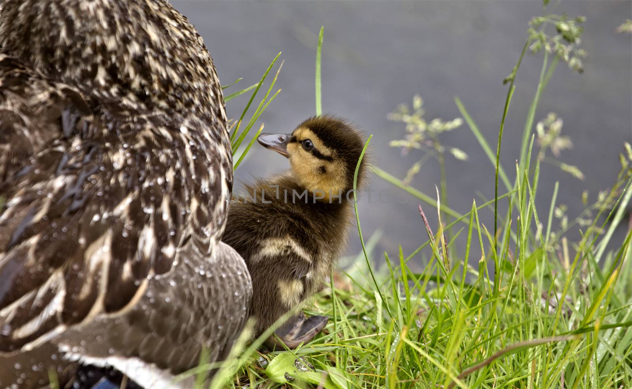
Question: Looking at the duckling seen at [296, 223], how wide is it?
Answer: 5.3 cm

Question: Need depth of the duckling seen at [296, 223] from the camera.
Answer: 41.4 cm

